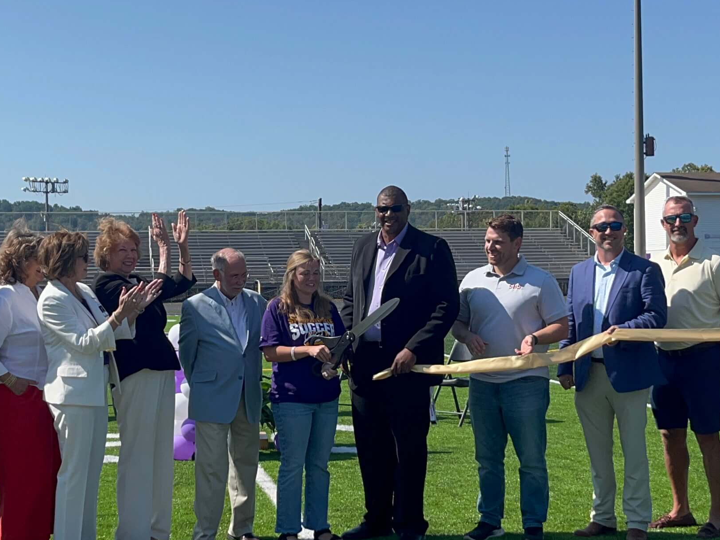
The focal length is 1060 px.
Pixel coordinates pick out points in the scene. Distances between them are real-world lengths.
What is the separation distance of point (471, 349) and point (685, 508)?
5.56 feet

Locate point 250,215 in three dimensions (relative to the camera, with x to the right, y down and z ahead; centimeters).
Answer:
(-555, -274, 5372)

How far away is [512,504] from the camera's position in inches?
293

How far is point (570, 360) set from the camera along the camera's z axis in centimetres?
639

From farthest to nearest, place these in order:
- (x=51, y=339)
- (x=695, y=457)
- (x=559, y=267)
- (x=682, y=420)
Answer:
(x=559, y=267) > (x=695, y=457) > (x=682, y=420) > (x=51, y=339)

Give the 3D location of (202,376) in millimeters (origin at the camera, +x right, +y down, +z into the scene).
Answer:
(-908, 612, 6106)

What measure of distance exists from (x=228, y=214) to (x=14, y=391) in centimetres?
4760

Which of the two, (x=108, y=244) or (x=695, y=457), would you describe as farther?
(x=695, y=457)

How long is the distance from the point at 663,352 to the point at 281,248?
49127mm

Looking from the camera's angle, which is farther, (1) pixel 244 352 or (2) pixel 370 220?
(2) pixel 370 220

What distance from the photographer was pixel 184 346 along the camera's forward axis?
6.18 meters

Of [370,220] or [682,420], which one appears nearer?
[682,420]

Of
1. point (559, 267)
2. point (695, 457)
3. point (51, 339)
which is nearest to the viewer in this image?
point (51, 339)

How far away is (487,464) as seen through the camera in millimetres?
6355

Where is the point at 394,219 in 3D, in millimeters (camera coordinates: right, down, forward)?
(203, -298, 6344)

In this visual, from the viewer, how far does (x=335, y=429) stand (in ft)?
20.9

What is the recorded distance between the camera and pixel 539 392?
20.6ft

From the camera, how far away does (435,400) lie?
1253 centimetres

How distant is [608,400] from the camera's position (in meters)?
6.39

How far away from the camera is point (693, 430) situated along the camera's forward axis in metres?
6.36

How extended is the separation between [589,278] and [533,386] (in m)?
0.79

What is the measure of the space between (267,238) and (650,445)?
46.4 metres

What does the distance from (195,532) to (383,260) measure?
6.41ft
